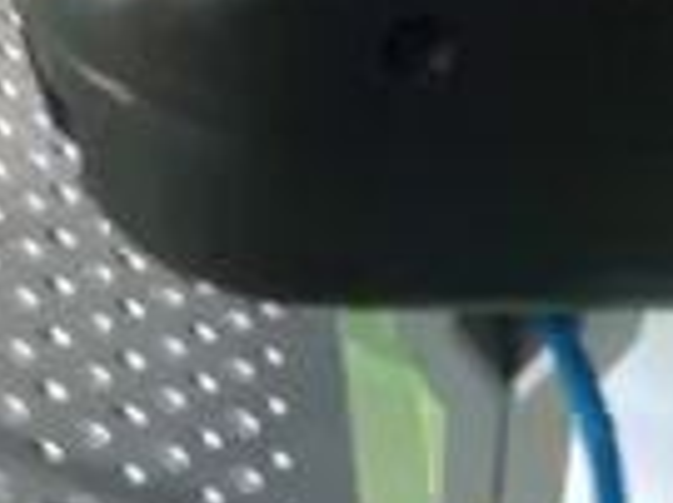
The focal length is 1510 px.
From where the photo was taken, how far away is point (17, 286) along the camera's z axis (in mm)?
387

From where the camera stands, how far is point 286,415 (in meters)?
0.398

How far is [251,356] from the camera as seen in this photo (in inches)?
16.19

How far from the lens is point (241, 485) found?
0.373 metres

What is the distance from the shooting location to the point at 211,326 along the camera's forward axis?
412mm

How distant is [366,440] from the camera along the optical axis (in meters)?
0.406

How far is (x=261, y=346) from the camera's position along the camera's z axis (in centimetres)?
41.7

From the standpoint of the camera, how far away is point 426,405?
17.01 inches

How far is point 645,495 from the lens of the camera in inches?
17.86
